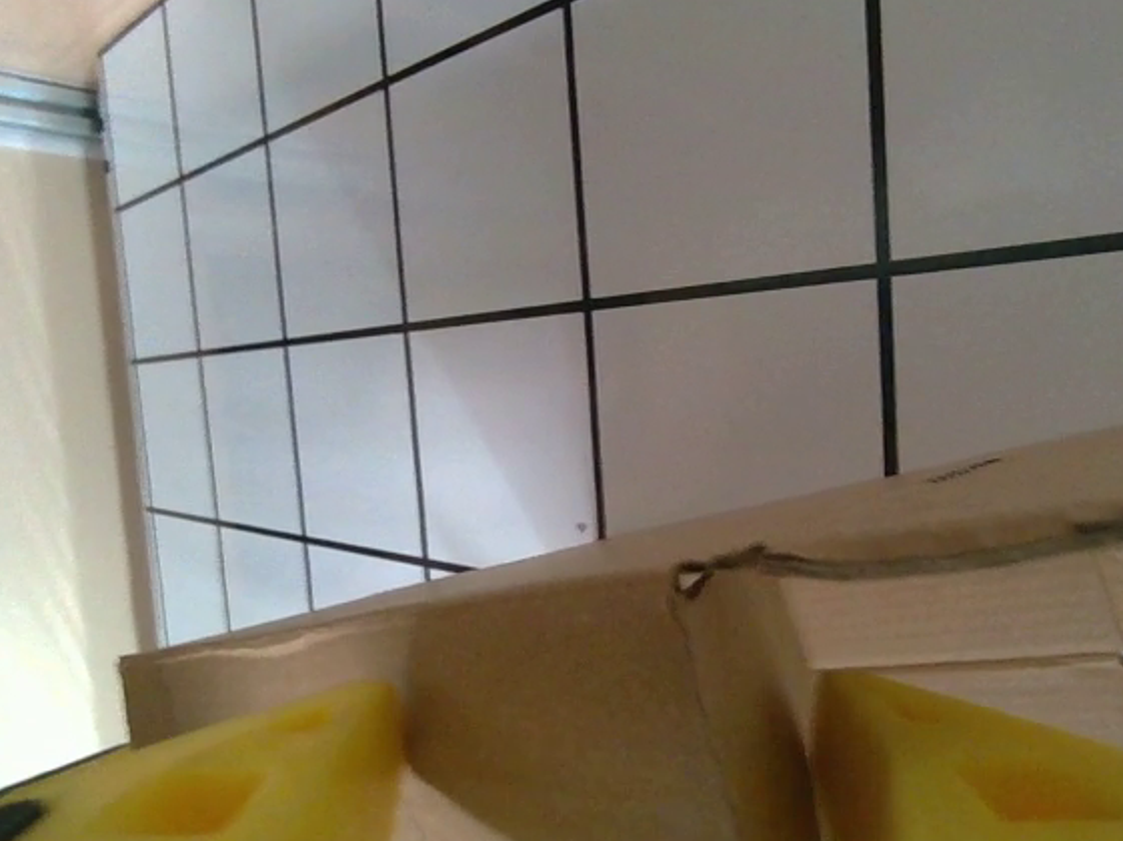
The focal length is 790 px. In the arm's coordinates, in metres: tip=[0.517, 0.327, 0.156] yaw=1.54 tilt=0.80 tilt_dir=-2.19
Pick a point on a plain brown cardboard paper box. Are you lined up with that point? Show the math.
Plain brown cardboard paper box: at (603, 747)
Spot straight below the gripper: (605, 718)
Error right in the image ≈ 0.012 m
Error up in the image ≈ 0.004 m
Image right, in the arm's axes = (cos(yaw), sin(yaw)) = (cos(1.54), sin(1.54)) = (0.031, 1.000)
Image up, in the arm's axes = (-sin(yaw), cos(yaw)) = (-1.000, 0.031)
Move = error right * image right + error up * image up = 0.012 * (0.031, 1.000) + 0.004 * (-1.000, 0.031) = (-0.004, 0.012) m
New position = tip + move = (0.517, 0.327) + (-0.004, 0.012) = (0.513, 0.339) m
Length of the move = sqrt((-0.004)^2 + 0.012^2) = 0.013 m
Lined up (within 0.02 m)? 0.013 < 0.02, so yes
